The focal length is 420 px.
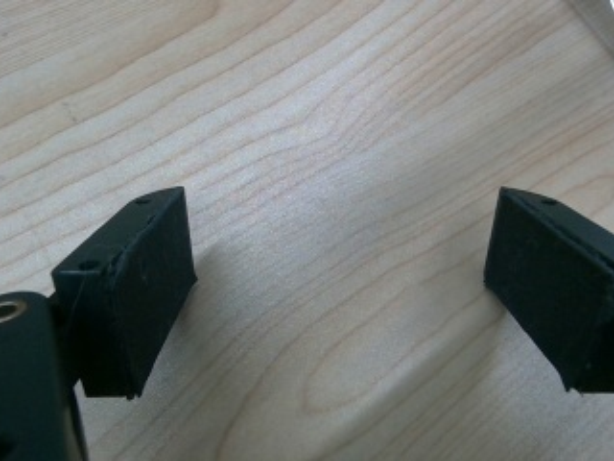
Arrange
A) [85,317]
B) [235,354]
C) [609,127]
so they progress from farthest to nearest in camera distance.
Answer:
[609,127] → [235,354] → [85,317]

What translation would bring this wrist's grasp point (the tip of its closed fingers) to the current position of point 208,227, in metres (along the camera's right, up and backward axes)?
(-0.033, -0.004, 0.000)

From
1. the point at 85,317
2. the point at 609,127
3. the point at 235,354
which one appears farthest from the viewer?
the point at 609,127

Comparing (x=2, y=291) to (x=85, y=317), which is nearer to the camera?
(x=85, y=317)

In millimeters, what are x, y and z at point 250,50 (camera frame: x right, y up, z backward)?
(-18, 57, -133)

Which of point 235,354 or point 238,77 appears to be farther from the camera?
point 238,77

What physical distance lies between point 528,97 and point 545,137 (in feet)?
0.050

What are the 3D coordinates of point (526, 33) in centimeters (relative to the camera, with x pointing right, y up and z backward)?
(7.4, 6.6, -13.7)

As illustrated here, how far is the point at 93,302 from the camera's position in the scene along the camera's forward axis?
0.205 feet

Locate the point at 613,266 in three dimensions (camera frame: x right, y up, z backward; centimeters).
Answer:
(4.6, -0.5, -6.1)

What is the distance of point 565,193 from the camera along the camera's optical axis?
0.112 metres

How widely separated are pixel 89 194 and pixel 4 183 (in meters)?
0.024

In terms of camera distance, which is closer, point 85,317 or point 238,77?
point 85,317

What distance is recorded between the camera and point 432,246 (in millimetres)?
106

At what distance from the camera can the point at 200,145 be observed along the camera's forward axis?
0.118m

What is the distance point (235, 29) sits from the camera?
0.137 metres

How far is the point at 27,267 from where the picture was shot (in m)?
0.103

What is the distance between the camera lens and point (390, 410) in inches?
3.55

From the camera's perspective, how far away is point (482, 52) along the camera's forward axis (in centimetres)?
13.3

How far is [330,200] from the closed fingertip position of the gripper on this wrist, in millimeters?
5

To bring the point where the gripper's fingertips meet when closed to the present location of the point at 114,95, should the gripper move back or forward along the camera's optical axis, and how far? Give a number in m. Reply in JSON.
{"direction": "forward", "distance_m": 0.018}

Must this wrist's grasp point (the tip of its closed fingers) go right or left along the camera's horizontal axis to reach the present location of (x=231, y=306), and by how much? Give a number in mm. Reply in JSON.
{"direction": "left", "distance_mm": 25}

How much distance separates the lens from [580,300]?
0.216 ft

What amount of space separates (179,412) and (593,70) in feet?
0.510

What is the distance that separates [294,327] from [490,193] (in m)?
0.064

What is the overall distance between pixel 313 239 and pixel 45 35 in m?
0.112
